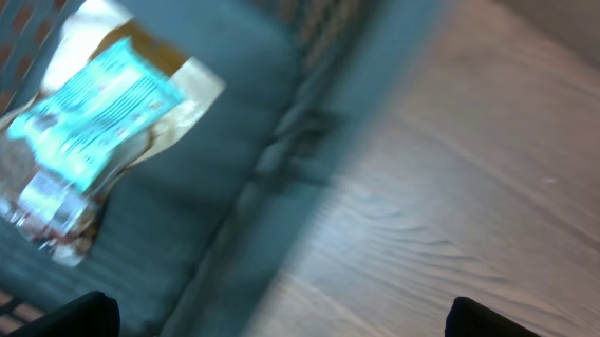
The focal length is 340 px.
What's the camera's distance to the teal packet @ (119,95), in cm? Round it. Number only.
31

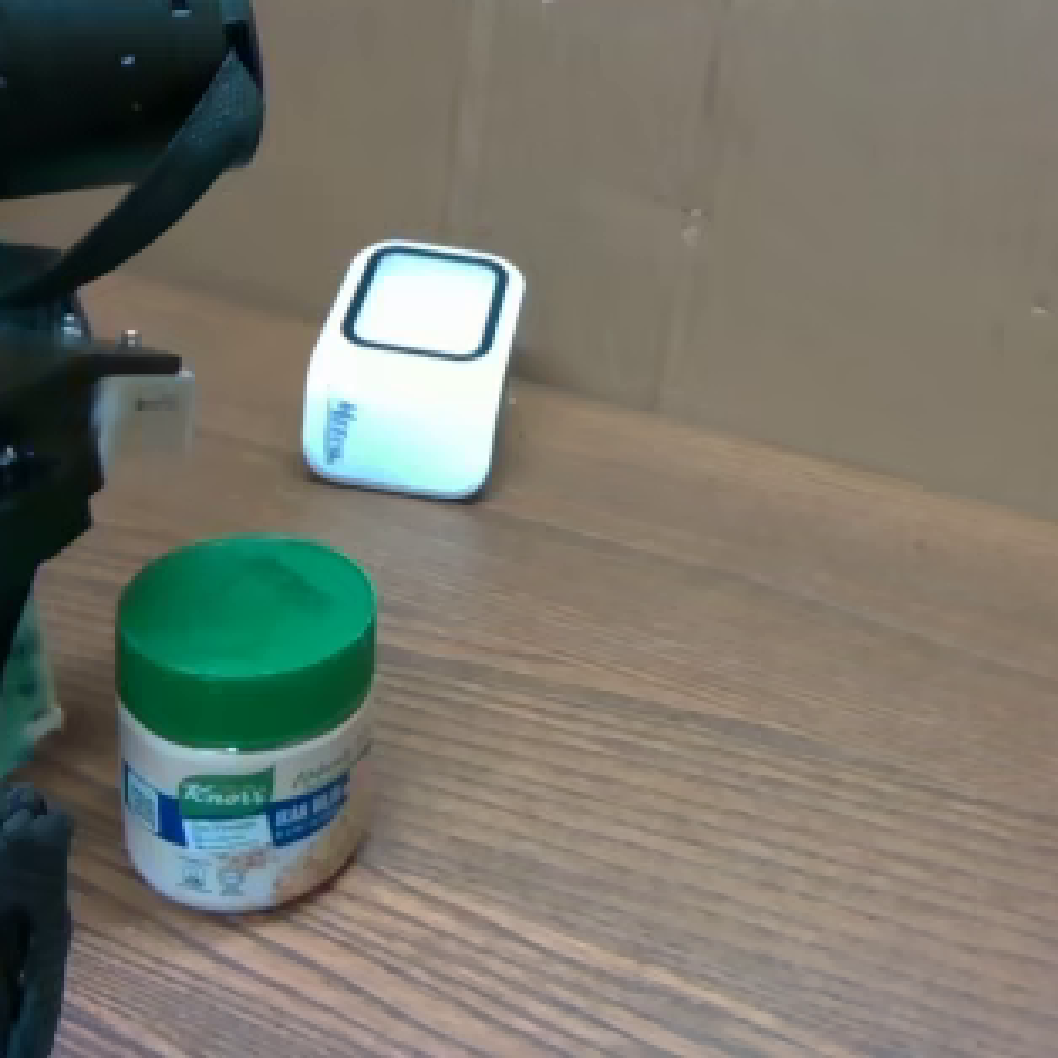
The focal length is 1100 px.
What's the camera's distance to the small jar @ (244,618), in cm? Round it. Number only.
27

